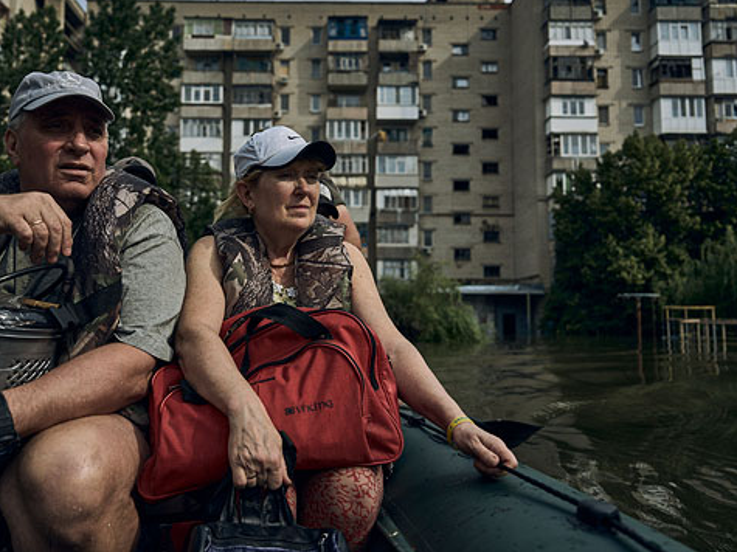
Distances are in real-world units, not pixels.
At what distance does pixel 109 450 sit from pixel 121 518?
7.7 inches

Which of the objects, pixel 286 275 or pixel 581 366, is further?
pixel 581 366

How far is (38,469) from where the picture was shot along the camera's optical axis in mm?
1592

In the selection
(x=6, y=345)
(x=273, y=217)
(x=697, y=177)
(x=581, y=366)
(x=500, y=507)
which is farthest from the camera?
(x=697, y=177)

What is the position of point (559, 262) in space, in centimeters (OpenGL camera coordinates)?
(1180, 84, -4238)

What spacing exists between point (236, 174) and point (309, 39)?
159 feet

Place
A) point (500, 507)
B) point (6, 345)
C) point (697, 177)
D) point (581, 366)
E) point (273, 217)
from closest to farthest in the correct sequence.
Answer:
point (6, 345), point (500, 507), point (273, 217), point (581, 366), point (697, 177)

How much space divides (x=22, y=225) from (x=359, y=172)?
43917mm

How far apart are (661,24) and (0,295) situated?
5078 centimetres

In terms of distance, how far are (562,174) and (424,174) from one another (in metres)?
9.65

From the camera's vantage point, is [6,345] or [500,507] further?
[500,507]

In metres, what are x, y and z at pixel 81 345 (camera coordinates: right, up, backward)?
(-0.82, -0.20, -1.86)

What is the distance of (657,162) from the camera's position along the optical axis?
1537 inches

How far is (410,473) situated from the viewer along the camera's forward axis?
2.45 m

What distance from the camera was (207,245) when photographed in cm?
244

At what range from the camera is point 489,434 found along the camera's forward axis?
89.0 inches

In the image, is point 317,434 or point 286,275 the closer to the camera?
point 317,434

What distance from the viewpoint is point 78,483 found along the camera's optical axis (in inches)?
63.5

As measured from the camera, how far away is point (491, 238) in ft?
158

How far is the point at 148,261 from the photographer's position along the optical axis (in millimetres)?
2036

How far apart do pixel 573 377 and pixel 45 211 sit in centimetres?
1630

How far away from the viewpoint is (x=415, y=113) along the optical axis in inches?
1808

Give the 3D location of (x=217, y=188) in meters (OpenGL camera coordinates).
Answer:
(-7.77, 4.52, -33.82)
